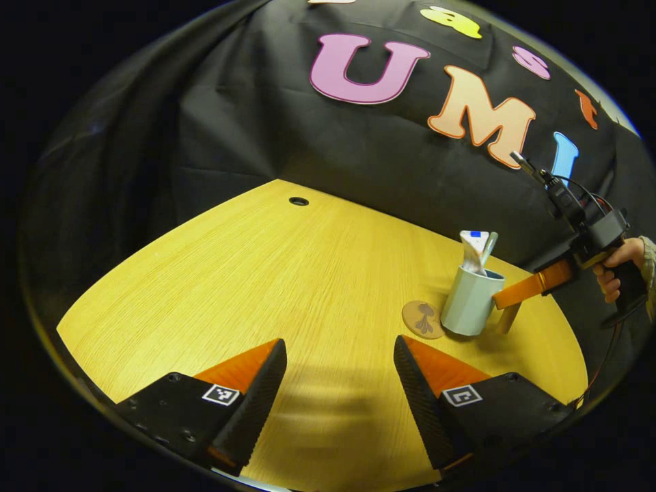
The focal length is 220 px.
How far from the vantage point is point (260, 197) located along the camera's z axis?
546mm

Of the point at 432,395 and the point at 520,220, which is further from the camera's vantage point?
the point at 520,220

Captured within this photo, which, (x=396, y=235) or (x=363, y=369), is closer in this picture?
(x=363, y=369)

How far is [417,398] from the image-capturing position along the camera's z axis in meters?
0.078

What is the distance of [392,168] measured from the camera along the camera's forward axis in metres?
0.574

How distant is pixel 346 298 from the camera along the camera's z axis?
0.319 metres

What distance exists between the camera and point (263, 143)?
1.880 feet

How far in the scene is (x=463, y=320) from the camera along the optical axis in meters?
0.265

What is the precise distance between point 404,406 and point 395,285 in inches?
9.60

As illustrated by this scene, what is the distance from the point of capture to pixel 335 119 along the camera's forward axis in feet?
1.705

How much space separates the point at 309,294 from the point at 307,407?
0.181m

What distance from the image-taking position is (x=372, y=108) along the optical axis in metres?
0.480

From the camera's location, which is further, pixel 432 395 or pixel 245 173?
pixel 245 173

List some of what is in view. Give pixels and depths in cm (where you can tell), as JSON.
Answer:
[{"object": "crumpled white toothpaste tube", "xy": [472, 249]}, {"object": "pale blue-grey cup", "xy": [469, 303], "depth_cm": 26.0}, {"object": "round brown coaster", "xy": [424, 319], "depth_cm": 31.2}, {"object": "wooden desktop", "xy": [289, 273], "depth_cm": 33.6}]

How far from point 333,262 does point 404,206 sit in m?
0.373

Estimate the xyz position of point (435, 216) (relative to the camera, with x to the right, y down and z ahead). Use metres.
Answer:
(0.337, -0.110, 0.626)

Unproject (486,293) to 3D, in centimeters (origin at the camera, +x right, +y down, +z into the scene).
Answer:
(22.5, 7.5, 24.5)

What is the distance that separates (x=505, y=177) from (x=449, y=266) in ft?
1.294
